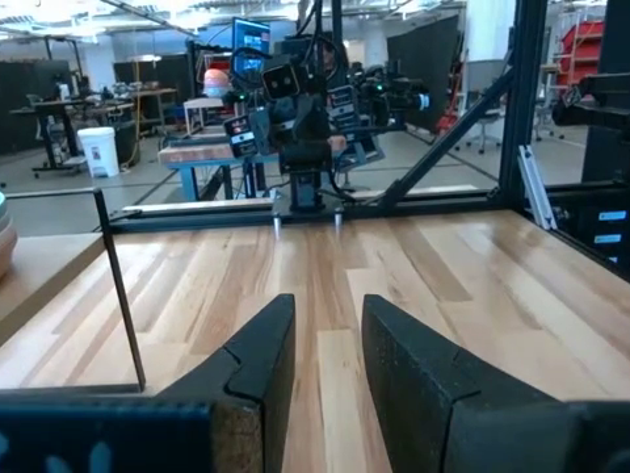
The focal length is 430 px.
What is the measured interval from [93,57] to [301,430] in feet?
17.40

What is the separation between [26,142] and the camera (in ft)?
15.30

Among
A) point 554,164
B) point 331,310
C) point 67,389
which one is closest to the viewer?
point 67,389

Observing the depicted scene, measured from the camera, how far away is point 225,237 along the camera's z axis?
724 mm

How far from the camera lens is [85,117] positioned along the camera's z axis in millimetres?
4719

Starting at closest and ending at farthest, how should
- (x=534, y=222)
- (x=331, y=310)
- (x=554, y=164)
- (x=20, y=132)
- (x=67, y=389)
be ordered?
(x=67, y=389) → (x=331, y=310) → (x=534, y=222) → (x=554, y=164) → (x=20, y=132)

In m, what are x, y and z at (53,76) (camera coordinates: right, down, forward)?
(-2.897, -1.764, 4.542)

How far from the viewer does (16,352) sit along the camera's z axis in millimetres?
423

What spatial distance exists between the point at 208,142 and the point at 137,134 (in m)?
3.38

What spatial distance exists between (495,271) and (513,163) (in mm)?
288

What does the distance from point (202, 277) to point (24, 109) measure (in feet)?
16.85

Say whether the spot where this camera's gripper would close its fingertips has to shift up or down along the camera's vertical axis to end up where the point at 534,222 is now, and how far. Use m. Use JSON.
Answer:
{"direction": "up", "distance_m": 0.042}

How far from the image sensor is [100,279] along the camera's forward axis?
0.58 m

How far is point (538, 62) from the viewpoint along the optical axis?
69.4cm

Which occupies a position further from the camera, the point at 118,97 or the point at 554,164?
the point at 118,97

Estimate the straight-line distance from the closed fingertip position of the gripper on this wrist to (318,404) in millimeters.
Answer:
258

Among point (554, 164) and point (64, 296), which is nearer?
point (64, 296)

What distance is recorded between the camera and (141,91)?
15.322ft

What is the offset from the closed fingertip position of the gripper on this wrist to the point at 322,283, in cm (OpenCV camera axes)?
(0.3, 3.9, 43.3)

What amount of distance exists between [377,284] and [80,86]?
5.14 metres

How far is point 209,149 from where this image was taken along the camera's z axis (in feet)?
6.00

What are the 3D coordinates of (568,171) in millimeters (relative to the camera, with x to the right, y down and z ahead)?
(1842, -472, 3159)

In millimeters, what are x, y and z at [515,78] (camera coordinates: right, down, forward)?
(323, -256, 700)

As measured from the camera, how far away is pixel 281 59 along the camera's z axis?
0.57 meters

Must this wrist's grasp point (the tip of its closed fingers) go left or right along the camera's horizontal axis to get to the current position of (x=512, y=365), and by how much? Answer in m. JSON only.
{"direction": "right", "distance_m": 0.165}

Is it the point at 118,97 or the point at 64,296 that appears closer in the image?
the point at 64,296

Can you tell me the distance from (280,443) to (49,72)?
5.63m
